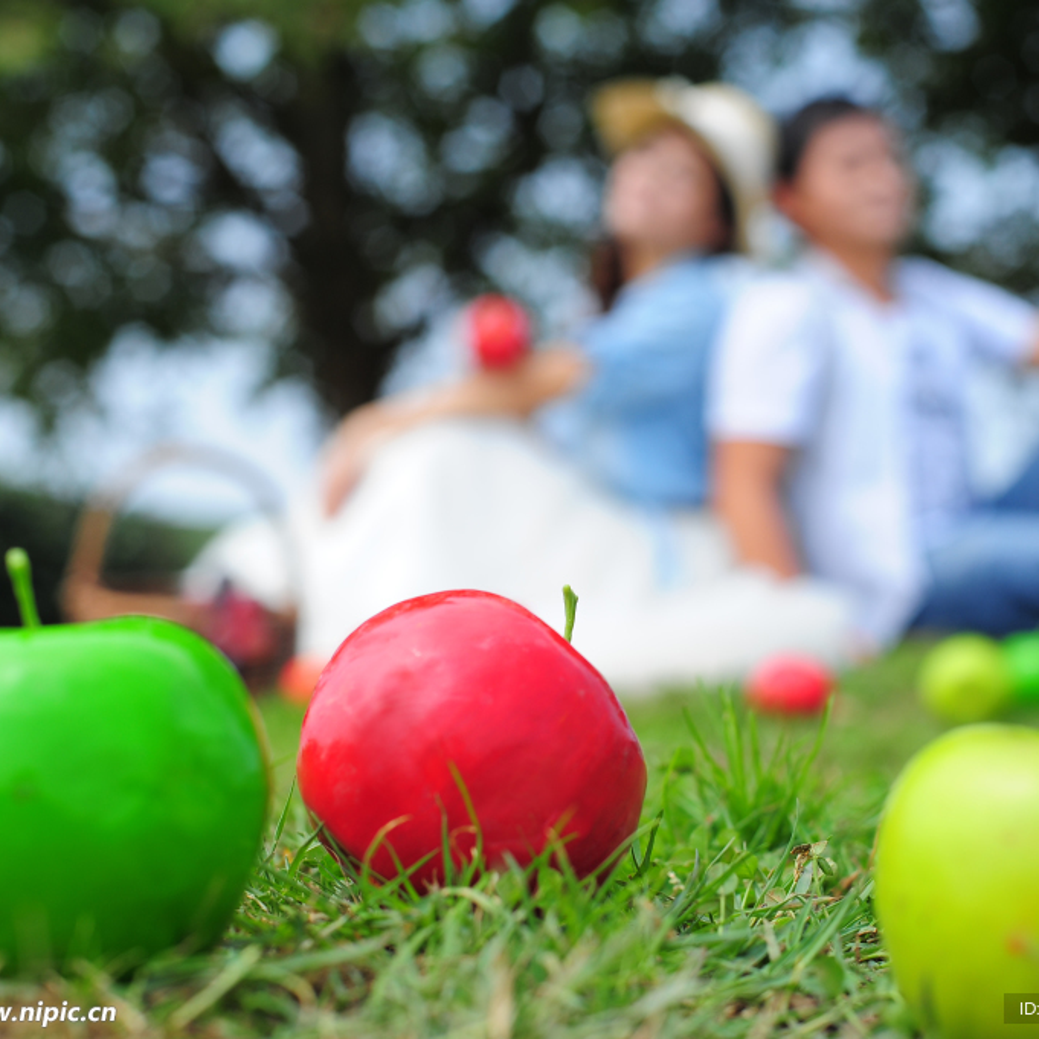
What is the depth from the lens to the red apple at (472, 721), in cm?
101.5
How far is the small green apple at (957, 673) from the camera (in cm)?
334.4
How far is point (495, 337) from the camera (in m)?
4.496
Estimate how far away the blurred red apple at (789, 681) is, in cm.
334.6
